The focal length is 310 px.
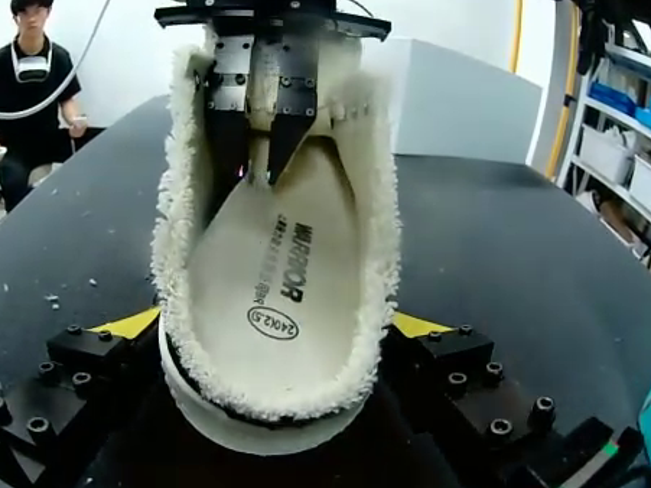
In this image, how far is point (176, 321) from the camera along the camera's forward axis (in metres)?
0.071

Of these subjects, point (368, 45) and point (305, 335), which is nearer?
point (305, 335)

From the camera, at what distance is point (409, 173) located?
30.6 cm

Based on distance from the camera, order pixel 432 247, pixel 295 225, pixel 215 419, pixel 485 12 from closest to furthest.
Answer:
pixel 215 419 → pixel 295 225 → pixel 432 247 → pixel 485 12

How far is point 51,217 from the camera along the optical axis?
6.06 inches

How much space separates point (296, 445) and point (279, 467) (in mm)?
19

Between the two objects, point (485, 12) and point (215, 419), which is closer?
point (215, 419)

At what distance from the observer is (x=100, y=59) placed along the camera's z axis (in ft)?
3.148

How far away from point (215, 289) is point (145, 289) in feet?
0.199

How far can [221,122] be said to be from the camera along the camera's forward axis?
0.133 m

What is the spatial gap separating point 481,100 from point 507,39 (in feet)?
4.522

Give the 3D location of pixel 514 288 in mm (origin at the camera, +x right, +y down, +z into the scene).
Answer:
(128, 33, 175)

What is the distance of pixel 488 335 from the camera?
141 millimetres

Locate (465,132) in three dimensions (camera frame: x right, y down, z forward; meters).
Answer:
(0.198, -0.144, 0.367)

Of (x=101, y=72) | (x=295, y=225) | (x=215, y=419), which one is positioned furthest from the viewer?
(x=101, y=72)

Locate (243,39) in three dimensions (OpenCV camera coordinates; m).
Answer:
(-0.040, -0.107, 0.130)

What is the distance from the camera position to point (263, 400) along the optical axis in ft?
0.220

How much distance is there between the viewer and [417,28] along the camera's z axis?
4.013ft

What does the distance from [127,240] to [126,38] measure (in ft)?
4.706

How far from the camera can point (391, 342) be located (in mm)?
96

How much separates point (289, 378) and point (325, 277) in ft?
0.154

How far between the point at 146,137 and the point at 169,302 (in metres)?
0.321

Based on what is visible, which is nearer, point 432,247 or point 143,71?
point 432,247
